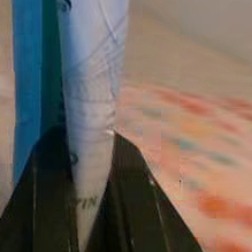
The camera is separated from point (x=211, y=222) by 53.4cm.
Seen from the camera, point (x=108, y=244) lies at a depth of 7.6cm.
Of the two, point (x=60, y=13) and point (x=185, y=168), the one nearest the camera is point (x=60, y=13).
